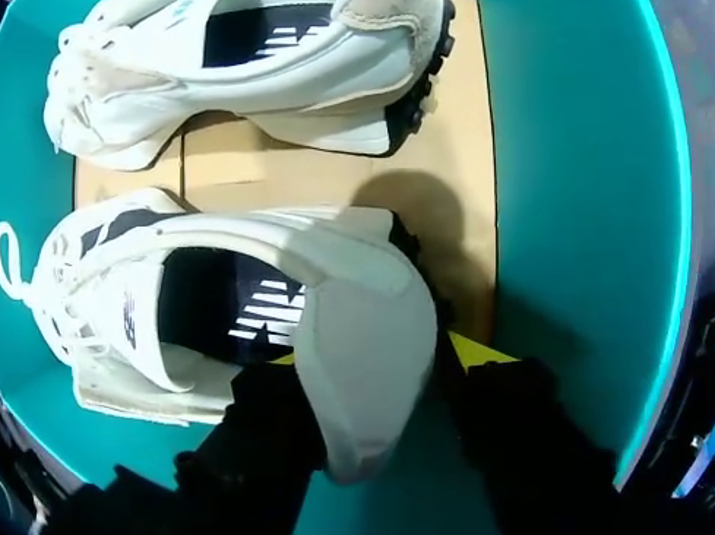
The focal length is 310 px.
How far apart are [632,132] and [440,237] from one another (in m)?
0.13

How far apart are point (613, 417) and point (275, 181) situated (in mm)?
205

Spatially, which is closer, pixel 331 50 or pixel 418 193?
pixel 331 50

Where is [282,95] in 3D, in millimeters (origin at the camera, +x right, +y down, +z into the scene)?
(-28, -60, 96)

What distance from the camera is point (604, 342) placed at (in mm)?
80

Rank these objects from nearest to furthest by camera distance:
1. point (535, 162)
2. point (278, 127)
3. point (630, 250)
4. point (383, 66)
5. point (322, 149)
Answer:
1. point (630, 250)
2. point (383, 66)
3. point (535, 162)
4. point (278, 127)
5. point (322, 149)

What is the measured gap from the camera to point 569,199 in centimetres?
9.9

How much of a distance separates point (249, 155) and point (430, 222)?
4.76 inches

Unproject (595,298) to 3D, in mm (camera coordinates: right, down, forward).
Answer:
(84, 14, 86)

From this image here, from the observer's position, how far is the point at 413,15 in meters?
0.07

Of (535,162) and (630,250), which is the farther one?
(535,162)

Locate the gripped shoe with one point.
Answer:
(255, 297)

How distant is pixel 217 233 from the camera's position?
91 mm

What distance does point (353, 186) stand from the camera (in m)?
0.18

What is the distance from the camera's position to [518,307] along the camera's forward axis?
155 mm

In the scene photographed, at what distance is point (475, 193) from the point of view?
17.4 cm

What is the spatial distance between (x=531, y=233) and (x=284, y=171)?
14.4 cm

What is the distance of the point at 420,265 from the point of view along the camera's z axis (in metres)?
0.18
